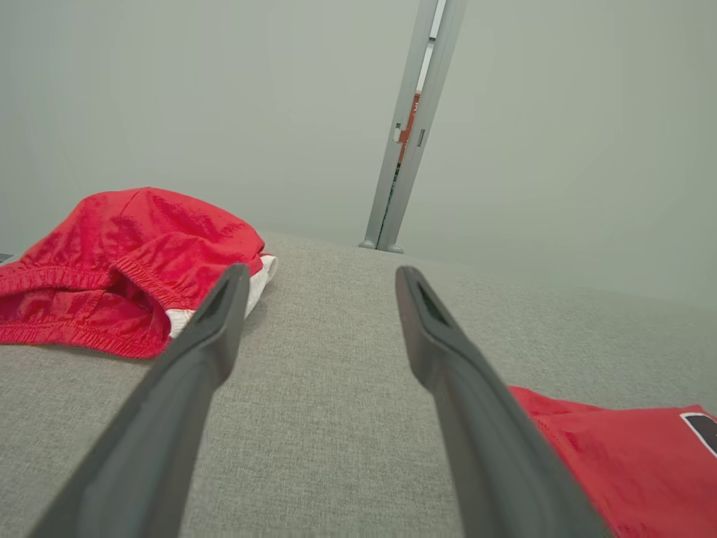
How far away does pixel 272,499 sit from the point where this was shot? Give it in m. 0.199 m.
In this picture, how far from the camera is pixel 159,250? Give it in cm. 28.2 cm.
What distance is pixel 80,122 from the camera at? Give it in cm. 66.1 cm.
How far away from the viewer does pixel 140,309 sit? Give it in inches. 10.8 in.
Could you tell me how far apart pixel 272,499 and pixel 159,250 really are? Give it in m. 0.202 m.
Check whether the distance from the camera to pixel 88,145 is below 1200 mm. Yes.
